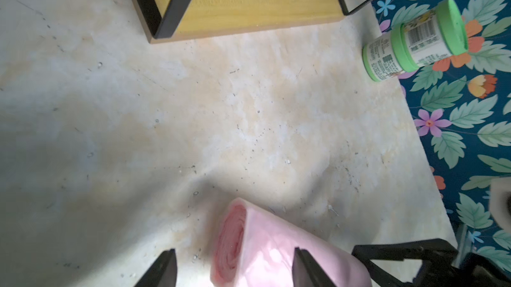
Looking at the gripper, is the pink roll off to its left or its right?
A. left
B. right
B
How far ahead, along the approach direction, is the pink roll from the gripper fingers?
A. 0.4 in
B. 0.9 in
B
